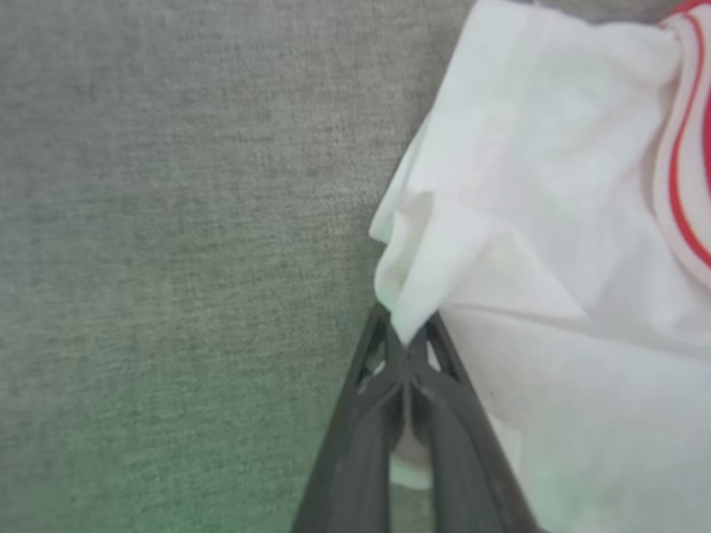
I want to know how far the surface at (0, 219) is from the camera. 9.5 centimetres
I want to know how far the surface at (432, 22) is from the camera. 10.4 centimetres
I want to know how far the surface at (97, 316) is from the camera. 9.6 centimetres
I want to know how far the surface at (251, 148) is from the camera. 10.0 centimetres
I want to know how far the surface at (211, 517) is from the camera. 9.7 centimetres
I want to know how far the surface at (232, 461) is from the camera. 9.8 centimetres
